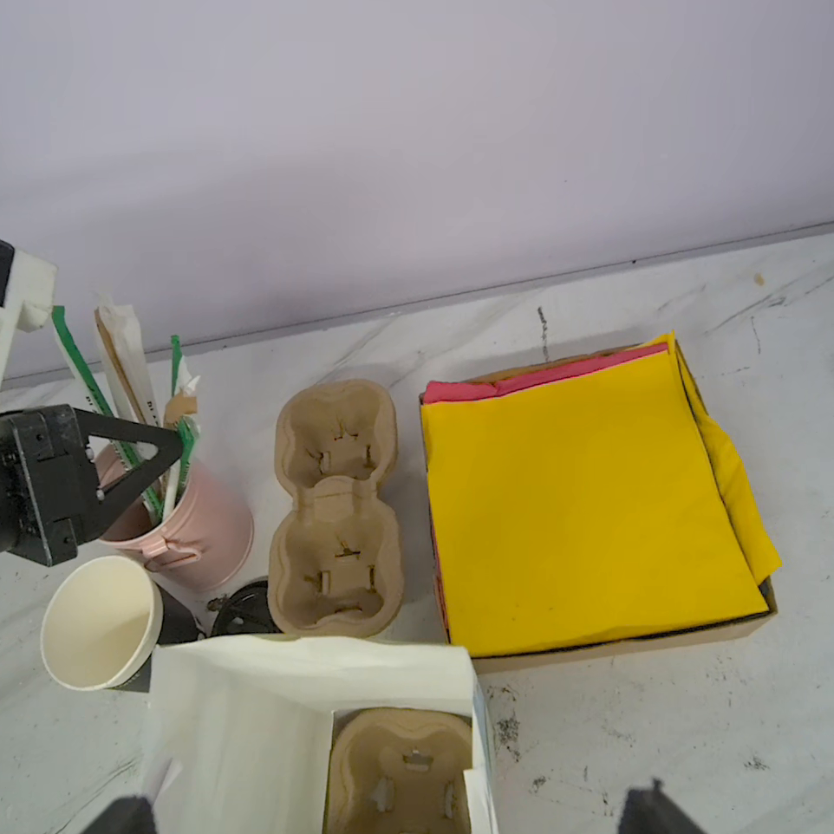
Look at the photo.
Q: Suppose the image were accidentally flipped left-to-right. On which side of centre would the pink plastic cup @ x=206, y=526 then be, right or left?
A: right
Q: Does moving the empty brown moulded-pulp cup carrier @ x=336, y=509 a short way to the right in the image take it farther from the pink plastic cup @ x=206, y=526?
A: yes
